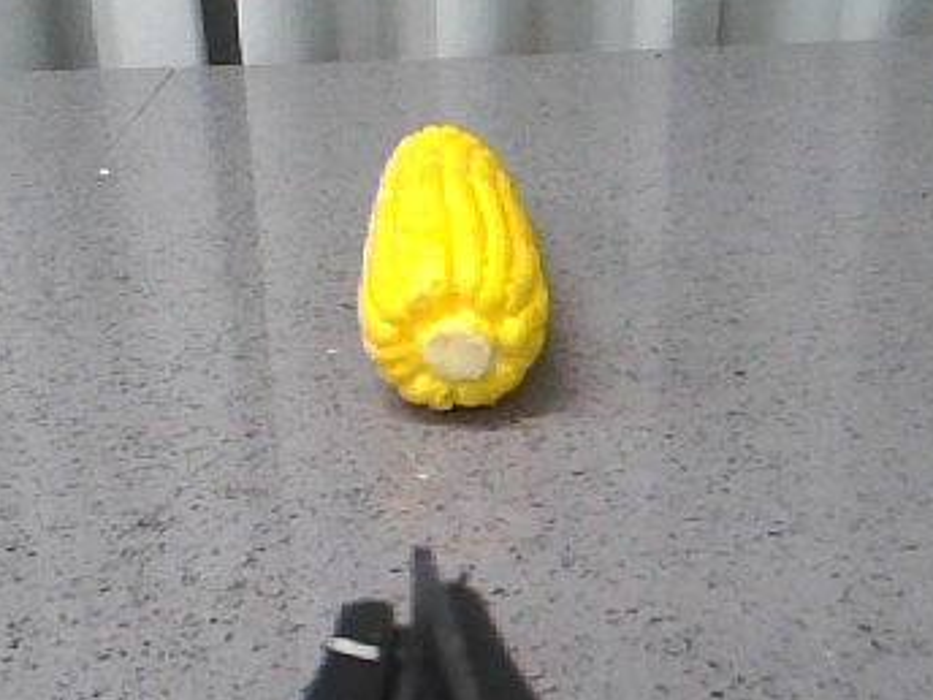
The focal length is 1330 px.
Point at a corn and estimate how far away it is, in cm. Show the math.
Position in the image: (454, 269)
Edges: (362, 268), (546, 268)
Size in pixels = 546 - 362 = 184 px
True size: about 5.1 cm
Depth = focal length * true size / size in pixels = 1330 * 5.1 / 184 = 36.9 cm
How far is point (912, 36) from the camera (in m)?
0.75
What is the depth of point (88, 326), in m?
0.43
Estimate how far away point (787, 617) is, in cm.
27.4
